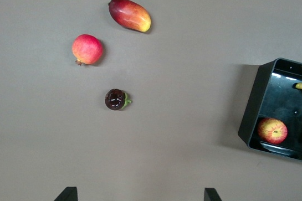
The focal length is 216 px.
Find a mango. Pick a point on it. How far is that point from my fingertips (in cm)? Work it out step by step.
Where the fingertips would meet: at (140, 199), depth ~ 16.4 cm
Mango: at (129, 14), depth ~ 55.7 cm
Ahead = object depth - fingertip depth = 55.7 - 16.4 = 39.3 cm
Right of the fingertips ~ -5.4 cm
Down from the fingertips ~ -33.4 cm
Straight-line distance = sqrt(ahead**2 + right**2 + down**2) = sqrt(39.3**2 + (-5.4)**2 + (-33.4)**2) = 51.9 cm
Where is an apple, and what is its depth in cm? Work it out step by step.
Pixel: (272, 130)
Edges: (258, 125), (286, 136)
Apparent span = sqrt((286 - 258)**2 + (136 - 125)**2) = 30 px
Actual span ~ 8.1 cm
Depth = focal length * actual span / apparent span = 216 * 8.1 / 30 = 58.3 cm
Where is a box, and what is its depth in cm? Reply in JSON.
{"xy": [255, 110], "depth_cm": 56.8}
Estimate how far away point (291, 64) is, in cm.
53.8
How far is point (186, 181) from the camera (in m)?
0.691
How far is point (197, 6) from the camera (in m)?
0.600
